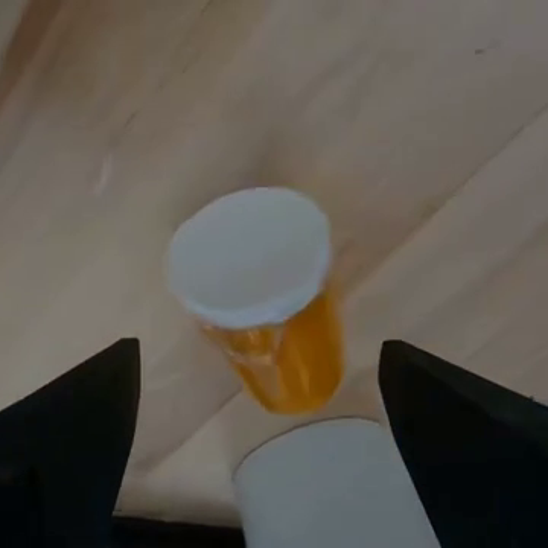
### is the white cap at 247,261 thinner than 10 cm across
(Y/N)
Y

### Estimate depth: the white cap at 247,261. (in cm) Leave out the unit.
12.6

